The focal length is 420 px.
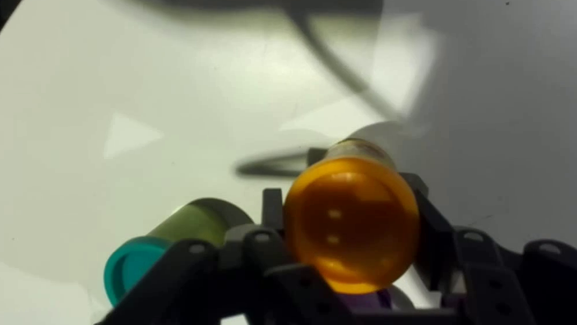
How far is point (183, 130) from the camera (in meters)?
0.22

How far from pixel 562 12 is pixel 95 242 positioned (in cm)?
26.7

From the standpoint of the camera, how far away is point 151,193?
0.784 ft

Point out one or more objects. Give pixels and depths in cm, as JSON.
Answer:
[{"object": "orange-lidded tub", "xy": [353, 226], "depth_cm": 14.8}]

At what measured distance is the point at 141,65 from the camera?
0.21 meters

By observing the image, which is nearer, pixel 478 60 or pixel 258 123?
pixel 478 60

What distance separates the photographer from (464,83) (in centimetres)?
18.2

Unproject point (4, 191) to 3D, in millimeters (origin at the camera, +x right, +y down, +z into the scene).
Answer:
(-182, 18, 265)

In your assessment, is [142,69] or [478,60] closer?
[478,60]

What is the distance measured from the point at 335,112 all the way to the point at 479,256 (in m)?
0.10

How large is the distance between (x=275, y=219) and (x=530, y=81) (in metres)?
0.12

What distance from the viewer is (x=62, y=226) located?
264 millimetres

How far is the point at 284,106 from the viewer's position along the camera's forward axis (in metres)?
0.20

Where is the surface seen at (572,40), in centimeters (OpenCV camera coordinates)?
(10.9, -4.7, 16.9)

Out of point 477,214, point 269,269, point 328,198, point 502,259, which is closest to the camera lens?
point 269,269

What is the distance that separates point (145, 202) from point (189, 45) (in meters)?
0.10

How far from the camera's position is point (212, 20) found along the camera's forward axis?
0.20 meters

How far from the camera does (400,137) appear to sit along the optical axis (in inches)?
7.72
